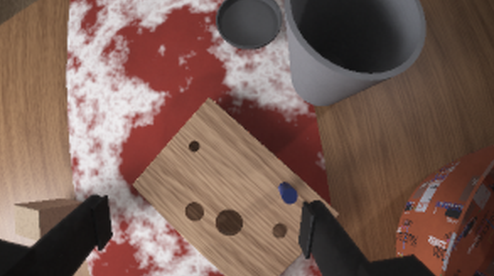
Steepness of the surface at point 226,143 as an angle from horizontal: 0 degrees
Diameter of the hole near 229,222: 2.1 cm
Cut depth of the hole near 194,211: 0.8 cm
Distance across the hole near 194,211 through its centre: 1.5 cm
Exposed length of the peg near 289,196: 5.4 cm
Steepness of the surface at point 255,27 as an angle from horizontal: 0 degrees
